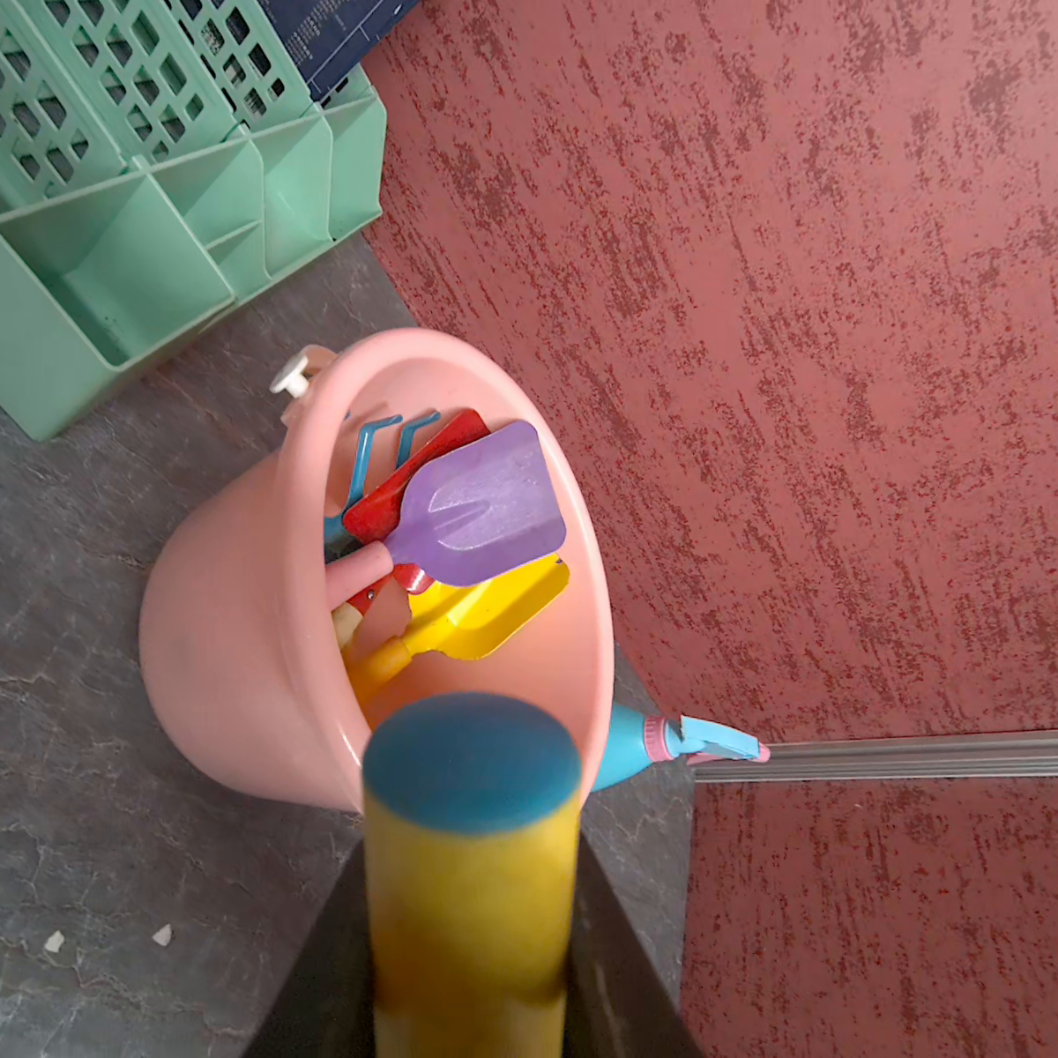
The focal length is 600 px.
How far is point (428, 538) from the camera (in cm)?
32.2
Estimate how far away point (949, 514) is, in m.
0.55
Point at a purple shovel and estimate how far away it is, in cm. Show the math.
Location: (478, 516)
Edge pixels: (414, 475), (460, 586)
Apparent size = √((460 - 414)² + (586 - 475)²) = 120 px
Physical size ≈ 6.3 cm
Distance = focal length × physical size / apparent size = 600 × 6.3 / 120 = 31.5 cm
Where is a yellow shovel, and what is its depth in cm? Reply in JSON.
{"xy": [466, 622], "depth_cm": 34.9}
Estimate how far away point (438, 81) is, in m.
0.47
